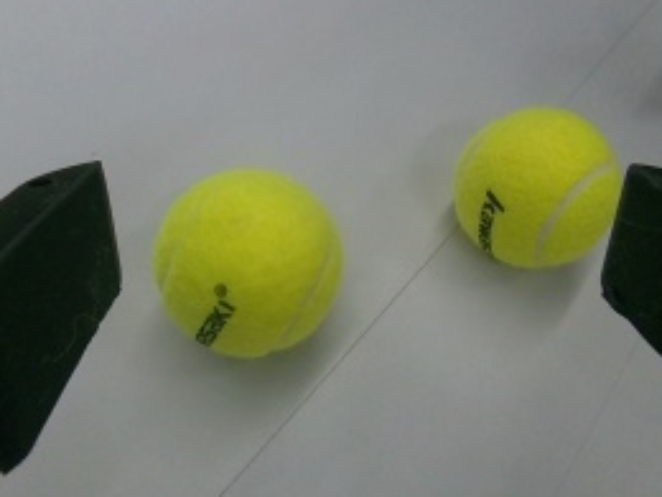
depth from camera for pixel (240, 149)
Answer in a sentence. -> It's 26.4 centimetres away.
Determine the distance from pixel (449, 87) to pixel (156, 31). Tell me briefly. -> About 16.4 centimetres.
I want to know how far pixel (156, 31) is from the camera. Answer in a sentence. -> That's 29.7 centimetres.
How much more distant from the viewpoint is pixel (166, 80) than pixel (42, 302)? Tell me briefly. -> 20.7 centimetres.
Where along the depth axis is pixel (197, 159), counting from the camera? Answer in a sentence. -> Its depth is about 25.8 centimetres.
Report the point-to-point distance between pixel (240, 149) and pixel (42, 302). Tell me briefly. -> Best guess: 19.9 centimetres.
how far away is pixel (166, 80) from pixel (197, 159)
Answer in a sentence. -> The distance is about 5.4 centimetres.
